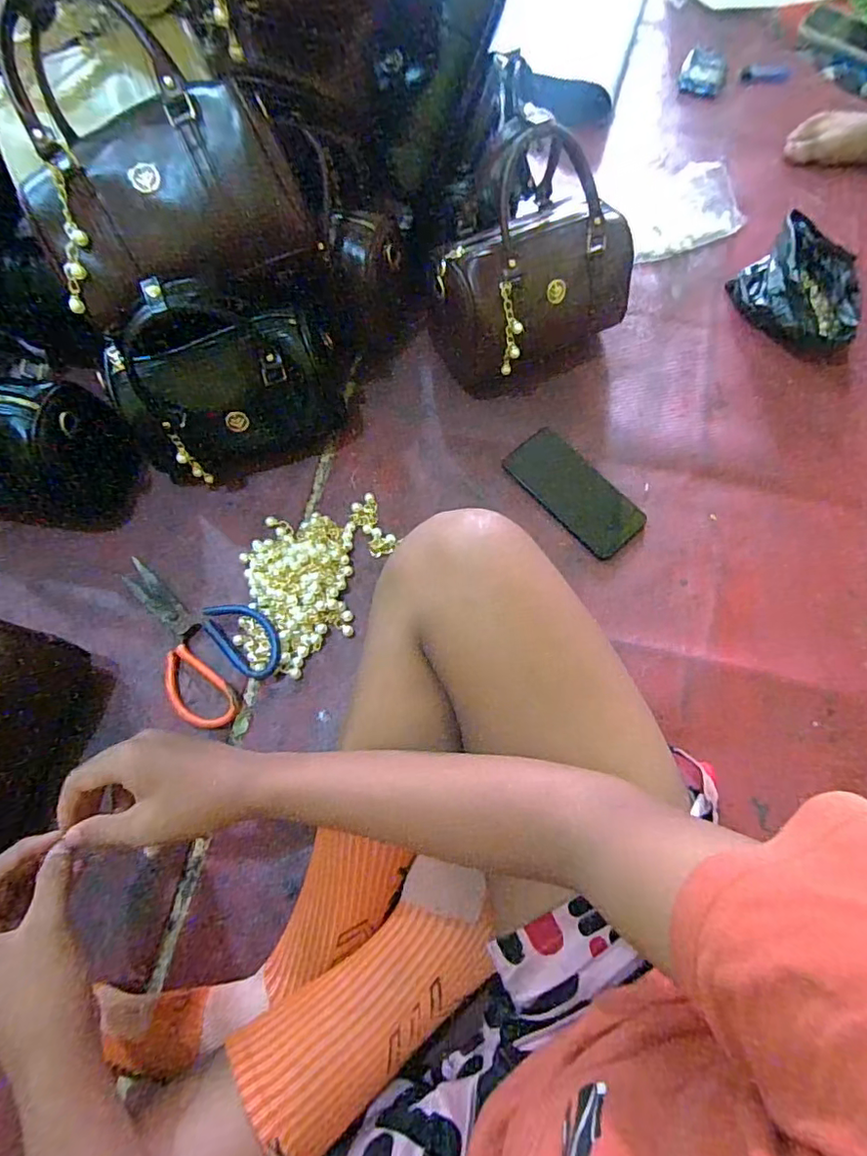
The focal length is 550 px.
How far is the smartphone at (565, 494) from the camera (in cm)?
63.4
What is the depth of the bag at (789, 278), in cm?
70.4
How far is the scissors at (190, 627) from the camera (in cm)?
56.9
